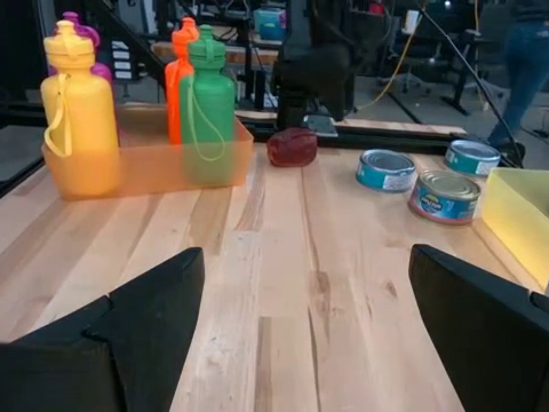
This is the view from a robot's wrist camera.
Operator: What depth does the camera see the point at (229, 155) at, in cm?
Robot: Looks like 49.2 centimeters.
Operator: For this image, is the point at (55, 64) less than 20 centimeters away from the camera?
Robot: No.
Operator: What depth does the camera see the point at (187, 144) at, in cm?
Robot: Around 46.2 centimeters.
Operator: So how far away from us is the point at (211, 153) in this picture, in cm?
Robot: Approximately 47.9 centimeters.
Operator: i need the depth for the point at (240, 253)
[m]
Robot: 0.395 meters.
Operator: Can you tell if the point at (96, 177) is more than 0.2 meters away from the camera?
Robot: Yes.
